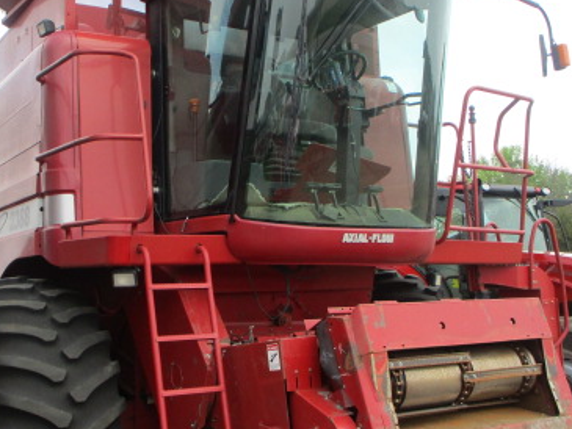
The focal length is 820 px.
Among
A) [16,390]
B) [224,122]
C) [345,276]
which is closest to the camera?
[16,390]

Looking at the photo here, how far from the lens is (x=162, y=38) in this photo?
14.1 feet

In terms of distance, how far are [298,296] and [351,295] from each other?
1.22ft

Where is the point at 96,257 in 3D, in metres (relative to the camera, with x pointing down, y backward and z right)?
(0.18, -3.48, -0.81)

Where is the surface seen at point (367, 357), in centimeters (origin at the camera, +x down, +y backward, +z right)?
(54, -310, 30)

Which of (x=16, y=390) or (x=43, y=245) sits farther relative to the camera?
(x=43, y=245)

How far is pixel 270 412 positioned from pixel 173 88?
1810mm

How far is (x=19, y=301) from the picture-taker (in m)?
3.52

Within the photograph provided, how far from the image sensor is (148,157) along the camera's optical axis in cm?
355

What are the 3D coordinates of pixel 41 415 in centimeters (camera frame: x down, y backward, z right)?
(78, -316, -94)

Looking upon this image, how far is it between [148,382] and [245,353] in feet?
2.51

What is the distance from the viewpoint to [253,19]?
12.1 ft

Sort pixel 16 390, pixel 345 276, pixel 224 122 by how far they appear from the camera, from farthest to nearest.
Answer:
pixel 345 276
pixel 224 122
pixel 16 390

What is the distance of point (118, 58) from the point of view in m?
4.20

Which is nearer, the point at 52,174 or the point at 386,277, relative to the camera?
the point at 52,174

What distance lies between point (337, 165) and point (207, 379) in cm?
117

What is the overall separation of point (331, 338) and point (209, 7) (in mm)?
1768

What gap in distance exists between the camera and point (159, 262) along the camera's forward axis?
3.53 metres

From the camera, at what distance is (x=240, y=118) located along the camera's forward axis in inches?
146

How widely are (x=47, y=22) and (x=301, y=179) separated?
1.85 meters

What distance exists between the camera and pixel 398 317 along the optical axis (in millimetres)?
3256

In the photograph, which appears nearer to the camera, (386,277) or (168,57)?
(168,57)

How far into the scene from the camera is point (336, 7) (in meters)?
3.72
